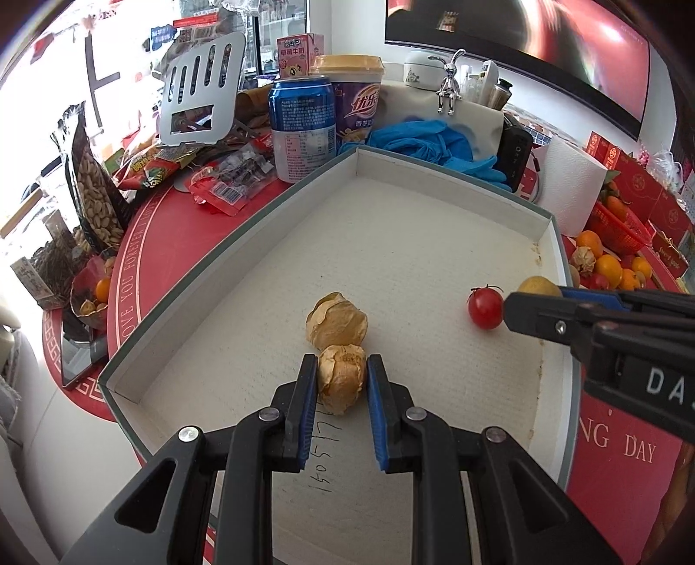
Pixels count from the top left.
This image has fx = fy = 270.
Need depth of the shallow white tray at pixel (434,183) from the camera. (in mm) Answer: 229
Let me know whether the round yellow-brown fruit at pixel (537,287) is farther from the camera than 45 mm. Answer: yes
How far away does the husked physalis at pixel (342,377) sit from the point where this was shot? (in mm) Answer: 105
